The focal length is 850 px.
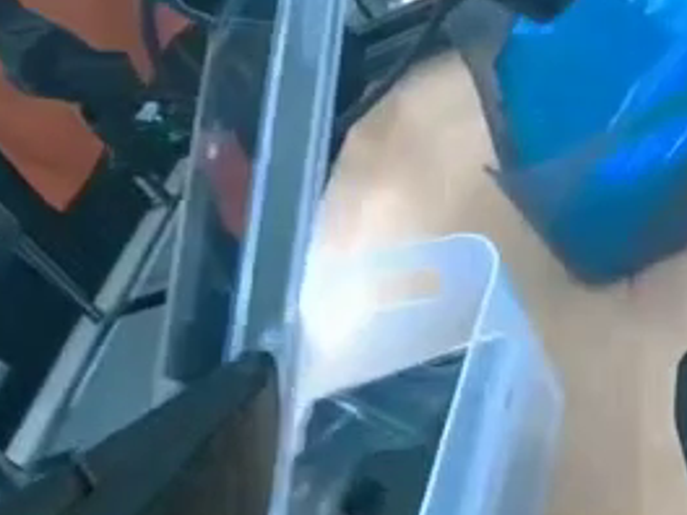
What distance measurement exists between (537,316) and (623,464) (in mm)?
97

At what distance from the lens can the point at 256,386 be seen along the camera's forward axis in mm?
91

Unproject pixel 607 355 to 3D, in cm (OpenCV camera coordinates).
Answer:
(11.2, 4.1, 35.0)

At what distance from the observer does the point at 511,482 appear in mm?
299

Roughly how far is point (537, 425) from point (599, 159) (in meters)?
0.107

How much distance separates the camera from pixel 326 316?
1.302ft

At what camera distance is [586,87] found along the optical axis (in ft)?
1.153

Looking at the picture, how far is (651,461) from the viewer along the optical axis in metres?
0.303

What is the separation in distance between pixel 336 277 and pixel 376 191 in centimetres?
18.5

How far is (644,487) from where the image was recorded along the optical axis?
0.977ft

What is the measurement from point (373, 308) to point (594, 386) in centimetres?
10.2

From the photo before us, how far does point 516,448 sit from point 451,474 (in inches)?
1.85

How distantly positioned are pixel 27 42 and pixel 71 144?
4.517ft

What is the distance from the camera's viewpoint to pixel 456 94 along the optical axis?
0.582m

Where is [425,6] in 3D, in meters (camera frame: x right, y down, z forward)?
(0.068, -0.204, 0.684)

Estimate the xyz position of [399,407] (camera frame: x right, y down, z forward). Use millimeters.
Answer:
(25, 63, 359)

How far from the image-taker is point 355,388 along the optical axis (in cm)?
37.7

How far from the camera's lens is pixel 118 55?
0.740m
